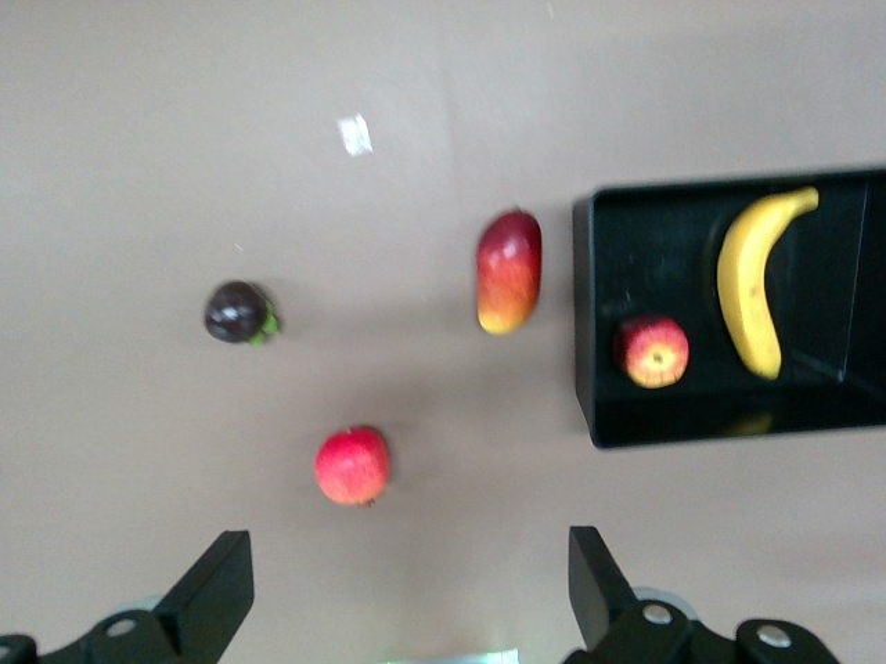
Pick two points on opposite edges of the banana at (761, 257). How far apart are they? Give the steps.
Physical size ≈ 16.6 cm
Endpoints: (739, 356), (776, 194)
Size in the image = sqrt((776 - 739)^2 + (356 - 194)^2) = 166 px
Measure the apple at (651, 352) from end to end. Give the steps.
Physical size ≈ 7.2 cm
Endpoints: (651, 314), (651, 388)
Size in the image = 388 - 314 = 74 px
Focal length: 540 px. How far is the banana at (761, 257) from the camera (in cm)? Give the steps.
Distance = focal length * physical size / size in the image = 540 * 16.6 / 166 = 54.0 cm
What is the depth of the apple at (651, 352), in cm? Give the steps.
Distance = focal length * physical size / size in the image = 540 * 7.2 / 74 = 52.5 cm
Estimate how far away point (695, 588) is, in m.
0.66
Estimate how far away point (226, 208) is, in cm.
53.4
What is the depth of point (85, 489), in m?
0.61
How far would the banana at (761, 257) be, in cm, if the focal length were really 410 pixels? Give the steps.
Distance = focal length * physical size / size in the image = 410 * 16.6 / 166 = 41.0 cm
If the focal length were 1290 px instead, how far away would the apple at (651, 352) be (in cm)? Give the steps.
Distance = focal length * physical size / size in the image = 1290 * 7.2 / 74 = 125.5 cm
